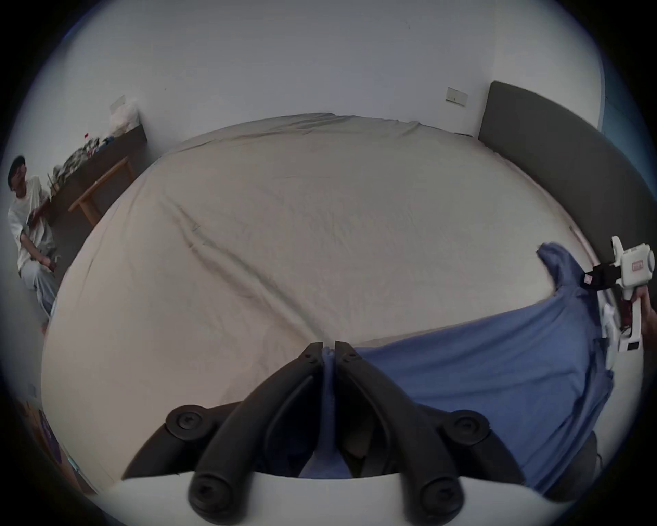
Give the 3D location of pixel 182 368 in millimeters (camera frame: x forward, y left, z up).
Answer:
(142, 149, -106)

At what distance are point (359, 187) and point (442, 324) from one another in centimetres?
26.8

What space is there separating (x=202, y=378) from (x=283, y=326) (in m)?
0.100

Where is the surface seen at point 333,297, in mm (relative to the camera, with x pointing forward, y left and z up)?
(200, -5, -35)

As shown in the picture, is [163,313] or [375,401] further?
[163,313]

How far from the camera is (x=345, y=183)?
34.9 cm

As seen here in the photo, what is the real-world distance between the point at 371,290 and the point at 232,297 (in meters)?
0.152

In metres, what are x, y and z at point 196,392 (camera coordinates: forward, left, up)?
(0.130, 0.126, -0.122)

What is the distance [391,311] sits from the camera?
0.190 m

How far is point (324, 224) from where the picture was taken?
27.2 centimetres

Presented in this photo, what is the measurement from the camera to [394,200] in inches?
12.43

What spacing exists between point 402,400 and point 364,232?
0.227 m

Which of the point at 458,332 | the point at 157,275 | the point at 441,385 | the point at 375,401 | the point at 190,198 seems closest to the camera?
the point at 375,401

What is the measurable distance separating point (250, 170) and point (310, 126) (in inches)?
17.66

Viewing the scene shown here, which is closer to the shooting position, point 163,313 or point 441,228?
point 163,313

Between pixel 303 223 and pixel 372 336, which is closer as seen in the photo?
pixel 372 336

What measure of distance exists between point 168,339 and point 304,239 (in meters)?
0.210

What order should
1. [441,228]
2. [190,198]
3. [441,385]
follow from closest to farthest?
[441,385]
[441,228]
[190,198]

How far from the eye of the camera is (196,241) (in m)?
0.252

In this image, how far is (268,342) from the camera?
0.168 meters

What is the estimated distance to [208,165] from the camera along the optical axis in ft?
1.489

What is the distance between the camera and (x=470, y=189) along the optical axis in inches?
14.78

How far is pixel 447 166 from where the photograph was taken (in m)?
0.456
